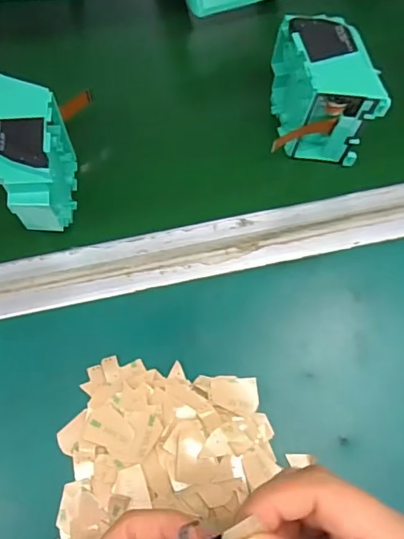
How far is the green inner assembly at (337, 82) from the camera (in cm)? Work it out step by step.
Endpoints: (330, 15), (330, 164)
Physical size: about 9.6 cm
Size in the image = 164 - 15 = 149 px
Focal length: about 520 px
Distance = focal length * physical size / size in the image = 520 * 9.6 / 149 = 33.5 cm
